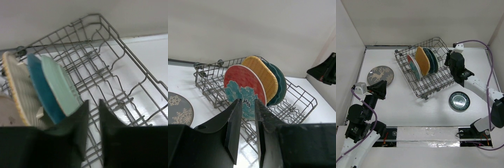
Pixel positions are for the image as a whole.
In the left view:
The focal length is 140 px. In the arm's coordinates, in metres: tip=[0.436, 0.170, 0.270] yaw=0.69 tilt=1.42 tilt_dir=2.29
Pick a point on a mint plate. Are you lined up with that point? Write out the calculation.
Mint plate: pixel (58, 85)
Where the gripper would land if lowered straight down: (113, 139)
Gap right in the image ≈ -0.069 m
Gap up in the image ≈ 0.054 m
Image right, in the arm's axes = (cos(yaw), sin(yaw)) = (cos(0.69), sin(0.69)) = (0.771, 0.637)
Image up, in the arm's axes = (-sin(yaw), cos(yaw)) = (-0.637, 0.771)
Move = gap right × image right + gap up × image up = -0.069 × (0.771, 0.637) + 0.054 × (-0.637, 0.771) = (-0.088, -0.002) m
Target = tip + move = (0.436, 0.170) + (-0.088, -0.002) = (0.348, 0.168) m
Length of the move = √((-0.088)² + (-0.002)²) = 0.088 m
Lined up (within 0.02 m)? 0.088 ≥ 0.02, so no
